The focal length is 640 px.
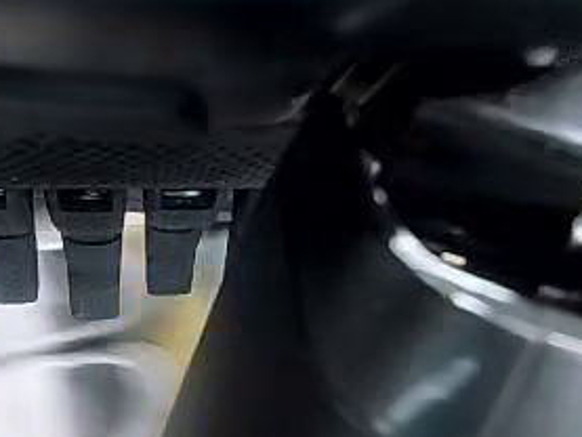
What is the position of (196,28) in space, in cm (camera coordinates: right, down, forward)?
(-0.8, -1.6, 5.6)

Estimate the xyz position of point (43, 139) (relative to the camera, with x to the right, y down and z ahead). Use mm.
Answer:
(-28, -9, 69)

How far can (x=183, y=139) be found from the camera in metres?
0.074

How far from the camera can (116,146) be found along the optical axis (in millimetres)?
75

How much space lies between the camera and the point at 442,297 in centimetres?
5.5

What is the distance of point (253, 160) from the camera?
83mm

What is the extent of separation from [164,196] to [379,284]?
8.0 centimetres

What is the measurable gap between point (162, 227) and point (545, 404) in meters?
0.110

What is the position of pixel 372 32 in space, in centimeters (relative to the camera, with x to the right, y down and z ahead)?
(0.7, -1.6, 5.9)

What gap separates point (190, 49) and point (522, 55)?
0.030 meters

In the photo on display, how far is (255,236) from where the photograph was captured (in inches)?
2.67

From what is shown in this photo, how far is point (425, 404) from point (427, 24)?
32 millimetres

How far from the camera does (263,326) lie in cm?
6.5

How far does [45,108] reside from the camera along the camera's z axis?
6.2 cm

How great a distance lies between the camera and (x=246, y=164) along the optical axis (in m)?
0.084

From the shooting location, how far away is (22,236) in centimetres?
13.1

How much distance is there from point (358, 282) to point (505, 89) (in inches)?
0.85
